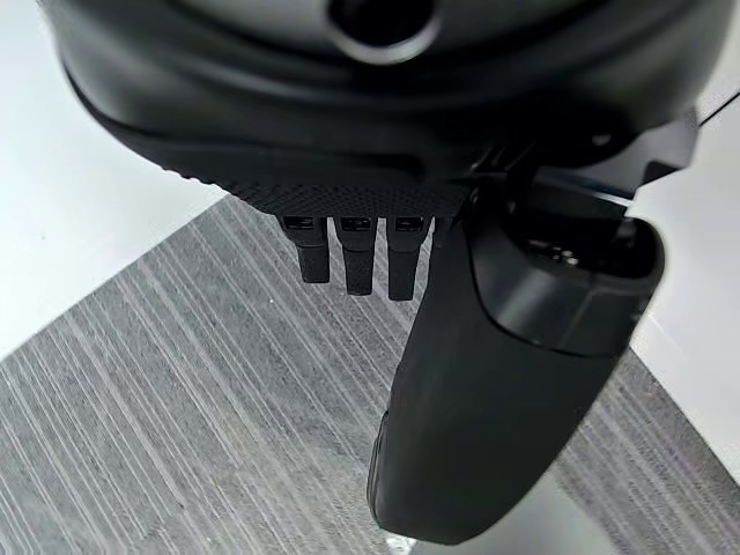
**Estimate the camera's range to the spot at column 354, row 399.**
Maybe 0.567 metres.

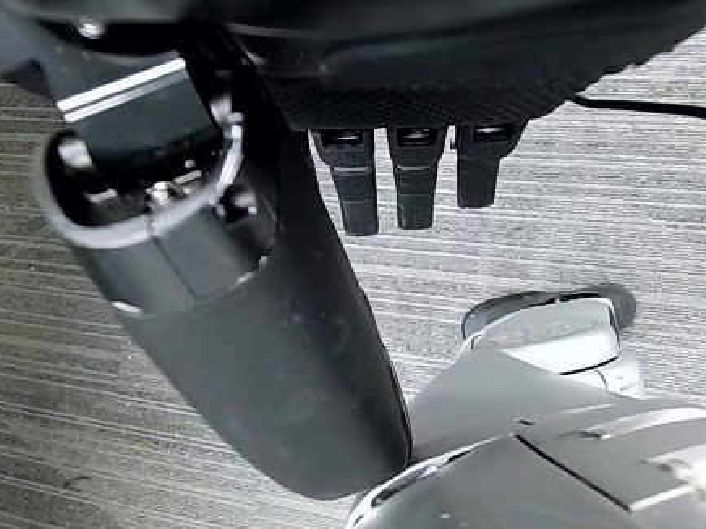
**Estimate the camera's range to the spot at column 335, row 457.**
Maybe 0.092 metres.

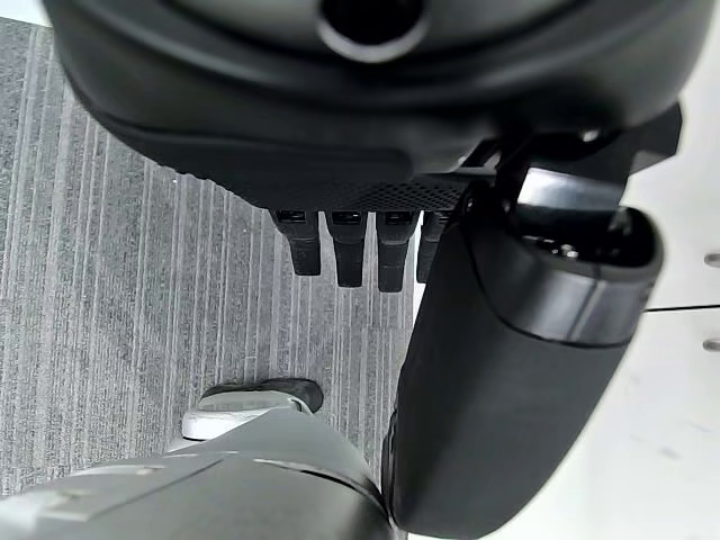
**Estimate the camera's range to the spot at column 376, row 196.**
Maybe 0.085 metres.

